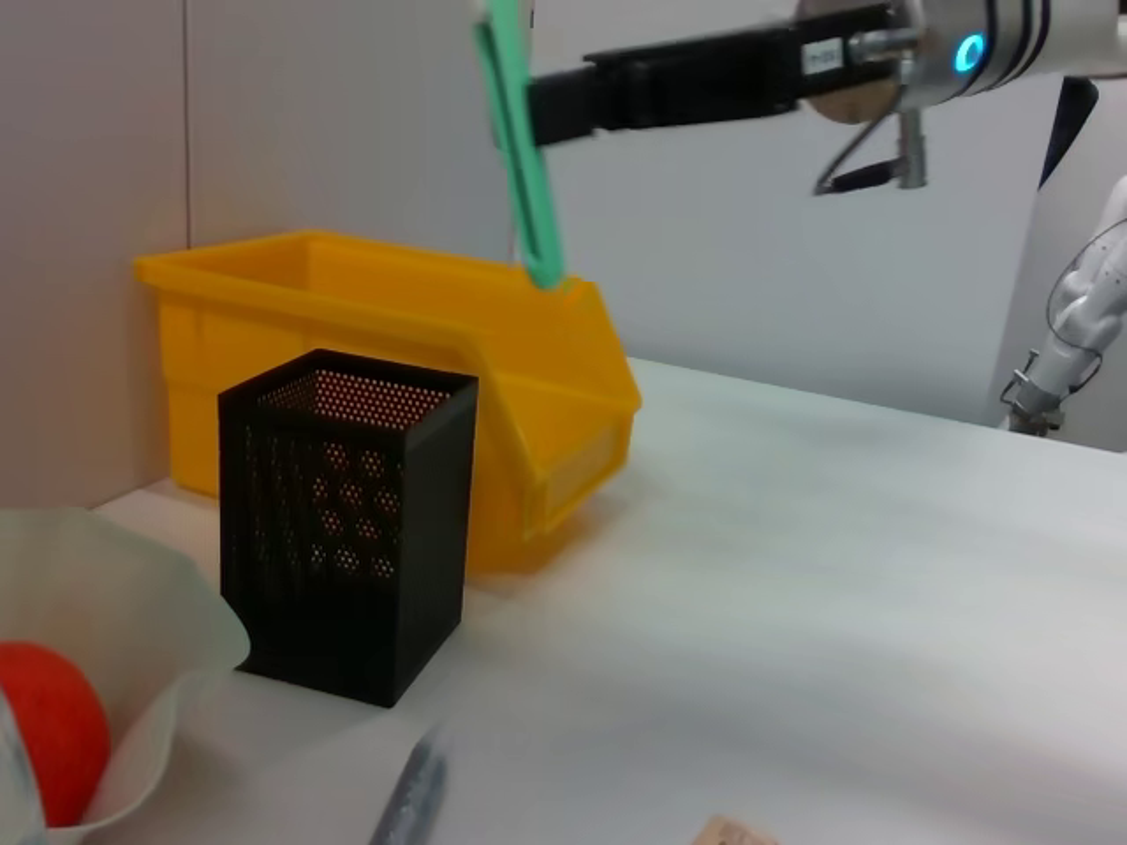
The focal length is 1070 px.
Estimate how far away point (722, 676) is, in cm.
43.9
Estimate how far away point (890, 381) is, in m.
0.865
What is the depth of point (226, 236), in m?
0.579
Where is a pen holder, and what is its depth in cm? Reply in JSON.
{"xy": [346, 449], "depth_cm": 36.5}
